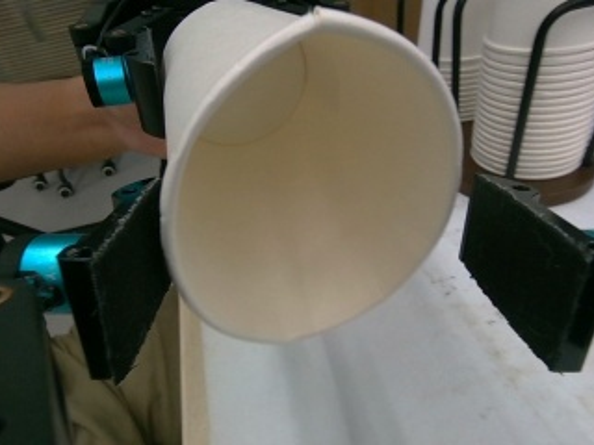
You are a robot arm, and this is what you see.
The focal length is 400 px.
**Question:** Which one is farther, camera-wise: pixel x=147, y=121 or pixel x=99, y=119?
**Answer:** pixel x=99, y=119

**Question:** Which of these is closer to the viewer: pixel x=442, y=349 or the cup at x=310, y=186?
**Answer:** cup at x=310, y=186

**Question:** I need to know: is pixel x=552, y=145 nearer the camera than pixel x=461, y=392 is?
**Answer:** no

